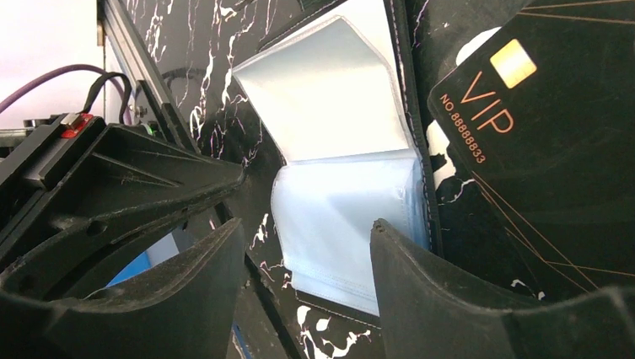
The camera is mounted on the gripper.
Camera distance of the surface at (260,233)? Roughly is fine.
27 centimetres
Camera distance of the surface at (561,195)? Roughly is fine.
10 centimetres
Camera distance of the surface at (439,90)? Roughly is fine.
12 centimetres
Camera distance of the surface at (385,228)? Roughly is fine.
13 centimetres
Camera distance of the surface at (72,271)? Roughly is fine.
17 centimetres
